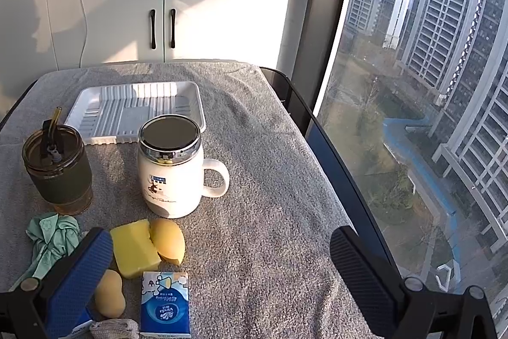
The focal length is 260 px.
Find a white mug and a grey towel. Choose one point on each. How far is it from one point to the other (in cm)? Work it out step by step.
White mug: at (172, 166), depth ≈ 30.0 cm
Grey towel: at (278, 327), depth ≈ 25.5 cm
Offset across the image ≈ 22.5 cm
Depth offset = 30.0 - 25.5 = 4.5 cm
Straight-line distance = √(offset across the image² + depth offset²) = √(22.5² + 4.5²) = 22.9 cm
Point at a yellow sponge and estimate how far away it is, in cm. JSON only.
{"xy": [134, 249], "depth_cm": 29.1}
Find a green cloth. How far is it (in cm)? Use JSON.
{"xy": [56, 235], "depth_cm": 27.5}
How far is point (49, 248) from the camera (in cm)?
26.7
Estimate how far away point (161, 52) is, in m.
0.801
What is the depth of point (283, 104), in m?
0.655
